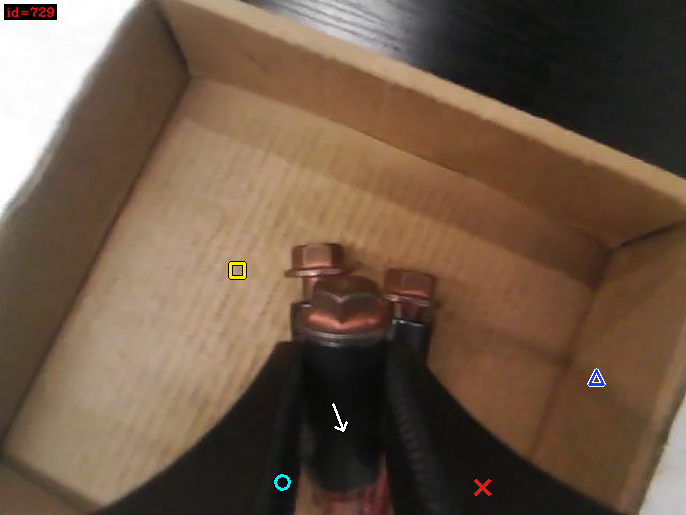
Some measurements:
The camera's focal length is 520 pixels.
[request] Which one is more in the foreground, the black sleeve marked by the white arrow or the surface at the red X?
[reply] surface at the red X
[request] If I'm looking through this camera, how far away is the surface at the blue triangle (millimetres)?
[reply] 148
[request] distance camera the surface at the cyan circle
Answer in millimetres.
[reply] 81
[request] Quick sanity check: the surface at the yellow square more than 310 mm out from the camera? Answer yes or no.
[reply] no
